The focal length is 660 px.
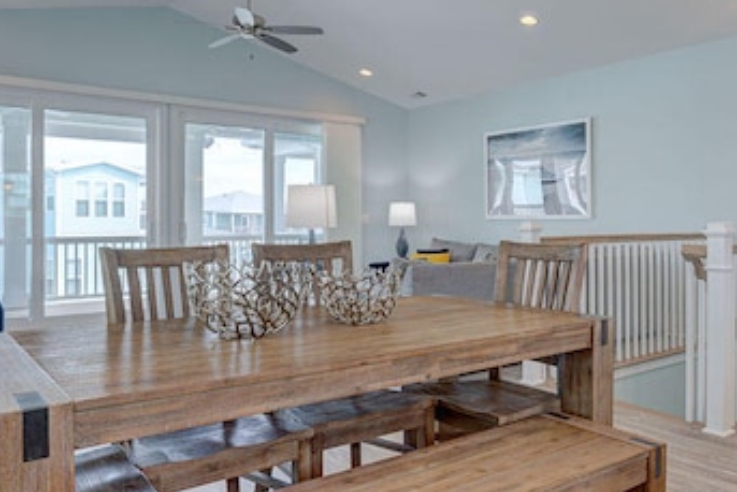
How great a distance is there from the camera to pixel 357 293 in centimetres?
212

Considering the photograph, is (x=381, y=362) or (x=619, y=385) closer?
(x=381, y=362)

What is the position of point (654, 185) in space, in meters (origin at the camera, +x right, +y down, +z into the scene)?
(2.50, -0.53, 5.56)

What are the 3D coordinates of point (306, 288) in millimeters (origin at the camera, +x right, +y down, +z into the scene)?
(-190, 133, 2093)

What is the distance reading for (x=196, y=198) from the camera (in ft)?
23.1

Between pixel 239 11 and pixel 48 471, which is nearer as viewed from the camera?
pixel 48 471

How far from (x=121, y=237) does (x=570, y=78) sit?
465 cm

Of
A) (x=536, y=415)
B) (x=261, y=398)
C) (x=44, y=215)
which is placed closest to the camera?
(x=261, y=398)

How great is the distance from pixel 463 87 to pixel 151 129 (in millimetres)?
3282

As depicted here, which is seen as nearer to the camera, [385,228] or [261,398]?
[261,398]

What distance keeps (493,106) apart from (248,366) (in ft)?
19.7

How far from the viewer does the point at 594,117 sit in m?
6.00

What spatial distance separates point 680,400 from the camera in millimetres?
4748

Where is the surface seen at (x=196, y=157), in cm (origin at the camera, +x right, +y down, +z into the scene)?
(-178, -93, 701)

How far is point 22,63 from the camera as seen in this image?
6063mm

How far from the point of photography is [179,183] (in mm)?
6887

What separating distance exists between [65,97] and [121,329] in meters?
4.89

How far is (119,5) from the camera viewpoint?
635 centimetres

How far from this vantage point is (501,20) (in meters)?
5.39

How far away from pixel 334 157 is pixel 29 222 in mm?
3185

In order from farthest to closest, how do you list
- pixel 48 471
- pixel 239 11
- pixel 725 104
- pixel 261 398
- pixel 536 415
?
pixel 725 104 → pixel 239 11 → pixel 536 415 → pixel 261 398 → pixel 48 471

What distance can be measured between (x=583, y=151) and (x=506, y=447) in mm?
4771

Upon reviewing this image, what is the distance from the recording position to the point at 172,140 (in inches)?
268
